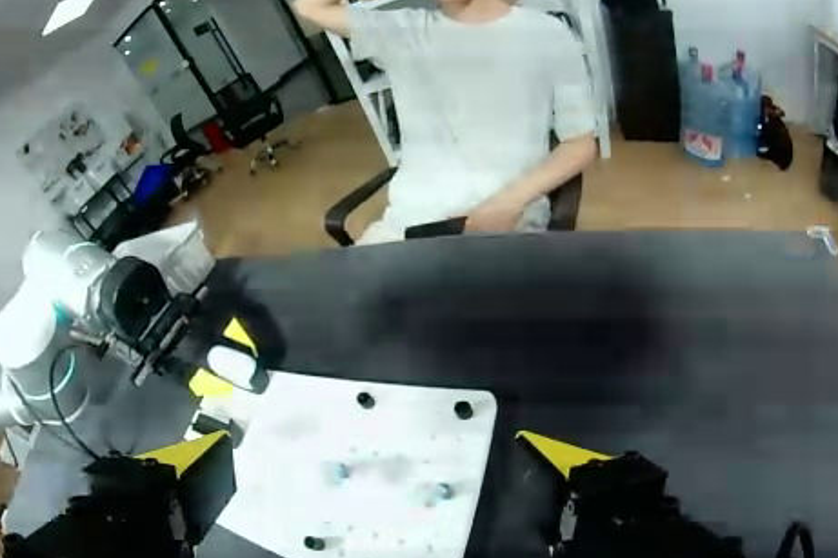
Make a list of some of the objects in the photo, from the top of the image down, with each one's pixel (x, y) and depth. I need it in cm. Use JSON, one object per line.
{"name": "black office chair", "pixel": [248, 115], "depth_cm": 282.5}
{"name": "black office chair", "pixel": [189, 175], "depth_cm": 377.3}
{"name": "black office chair", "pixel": [566, 199], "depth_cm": 68.8}
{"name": "white plastic bin", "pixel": [180, 253], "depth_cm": 52.5}

